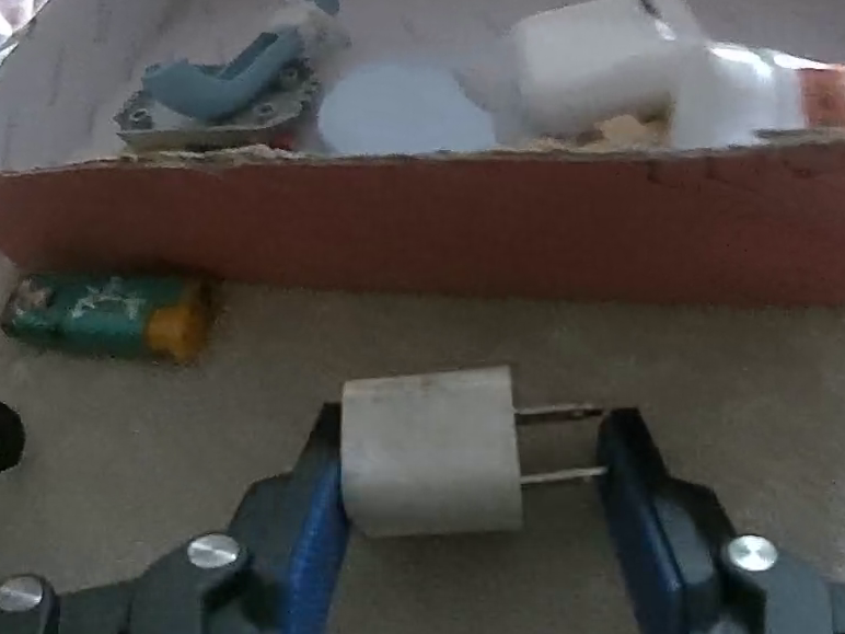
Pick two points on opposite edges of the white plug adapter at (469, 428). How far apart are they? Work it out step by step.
True size: about 2.7 cm
Endpoints: (468, 370), (473, 532)
Apparent size = sqrt((473 - 468)^2 + (532 - 370)^2) = 162 px
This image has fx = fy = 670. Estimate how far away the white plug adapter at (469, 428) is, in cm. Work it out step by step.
Distance from the camera = focal length * true size / apparent size = 670 * 2.7 / 162 = 11.2 cm
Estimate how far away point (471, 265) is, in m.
0.14
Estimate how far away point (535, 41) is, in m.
0.17
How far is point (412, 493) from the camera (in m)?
0.10
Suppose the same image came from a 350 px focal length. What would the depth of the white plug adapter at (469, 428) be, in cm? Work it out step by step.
Distance from the camera = focal length * true size / apparent size = 350 * 2.7 / 162 = 5.8 cm
